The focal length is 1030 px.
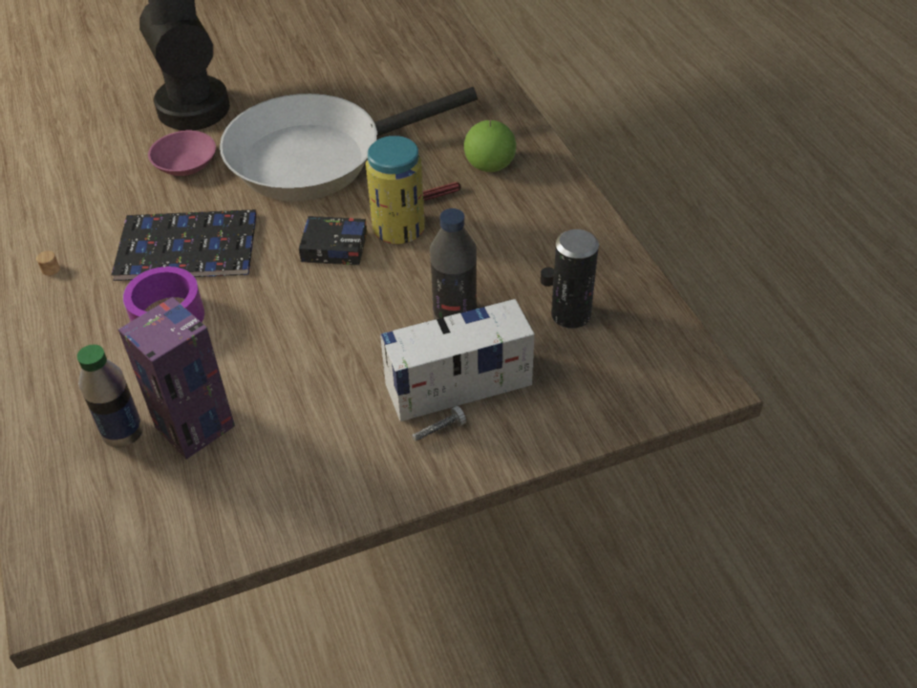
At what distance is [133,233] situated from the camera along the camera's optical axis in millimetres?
1494

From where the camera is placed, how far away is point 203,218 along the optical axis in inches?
59.60

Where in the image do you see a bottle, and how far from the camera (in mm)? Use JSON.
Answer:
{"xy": [108, 397], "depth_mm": 1181}

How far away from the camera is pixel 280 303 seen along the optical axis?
4.616 ft

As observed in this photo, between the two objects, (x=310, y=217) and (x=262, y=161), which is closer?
(x=310, y=217)

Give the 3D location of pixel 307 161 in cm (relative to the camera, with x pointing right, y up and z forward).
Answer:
(-23.6, 28.4, 161.3)

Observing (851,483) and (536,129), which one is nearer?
(536,129)

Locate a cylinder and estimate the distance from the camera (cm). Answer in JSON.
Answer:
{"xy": [48, 263], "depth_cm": 143.6}

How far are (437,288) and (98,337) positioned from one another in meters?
0.457

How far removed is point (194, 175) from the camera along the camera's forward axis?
1.601 meters

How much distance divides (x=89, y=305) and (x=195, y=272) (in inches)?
5.83

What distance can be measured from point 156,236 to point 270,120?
30.0 cm

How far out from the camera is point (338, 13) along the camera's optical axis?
6.307 ft

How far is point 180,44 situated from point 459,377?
28.95 inches

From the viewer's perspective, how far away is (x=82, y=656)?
1858 mm

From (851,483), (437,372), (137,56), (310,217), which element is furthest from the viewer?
(851,483)

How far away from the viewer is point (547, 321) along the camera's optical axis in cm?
137.5

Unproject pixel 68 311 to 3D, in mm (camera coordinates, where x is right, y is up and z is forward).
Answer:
(-531, 45, 1404)

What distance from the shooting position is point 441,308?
4.399 feet
